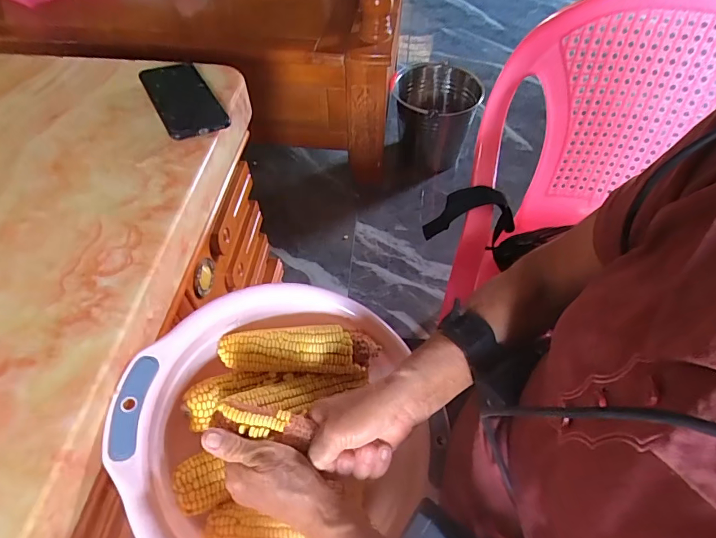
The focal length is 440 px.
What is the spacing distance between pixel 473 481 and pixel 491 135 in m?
0.49

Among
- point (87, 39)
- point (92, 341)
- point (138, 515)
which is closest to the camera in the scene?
point (138, 515)

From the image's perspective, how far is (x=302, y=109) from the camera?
1.16 m

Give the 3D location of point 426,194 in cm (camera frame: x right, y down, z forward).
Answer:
(20.2, -21.9, 129.4)

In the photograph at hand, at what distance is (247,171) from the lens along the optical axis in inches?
29.11

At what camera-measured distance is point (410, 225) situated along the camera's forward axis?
1216 mm

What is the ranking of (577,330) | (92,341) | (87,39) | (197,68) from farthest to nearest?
(87,39) > (197,68) > (92,341) > (577,330)

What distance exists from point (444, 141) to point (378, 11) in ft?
1.32

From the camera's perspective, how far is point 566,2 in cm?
218.7

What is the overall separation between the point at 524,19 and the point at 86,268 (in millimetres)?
2288

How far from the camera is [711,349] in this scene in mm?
191

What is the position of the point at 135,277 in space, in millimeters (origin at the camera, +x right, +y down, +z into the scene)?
(-208, 8, 411)

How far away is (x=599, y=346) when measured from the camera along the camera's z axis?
26.9cm

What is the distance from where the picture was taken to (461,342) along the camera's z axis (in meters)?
0.39

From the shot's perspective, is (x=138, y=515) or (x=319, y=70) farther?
(x=319, y=70)

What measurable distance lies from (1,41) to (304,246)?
943 millimetres

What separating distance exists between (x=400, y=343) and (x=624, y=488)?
0.910 feet

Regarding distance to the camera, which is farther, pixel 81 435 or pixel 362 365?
pixel 362 365

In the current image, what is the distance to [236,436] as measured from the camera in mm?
355

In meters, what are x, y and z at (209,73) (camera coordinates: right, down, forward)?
(-0.203, -0.268, 0.602)

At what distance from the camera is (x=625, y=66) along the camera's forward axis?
2.097 ft

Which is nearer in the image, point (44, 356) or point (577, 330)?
point (577, 330)

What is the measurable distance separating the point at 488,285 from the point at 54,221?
449 millimetres
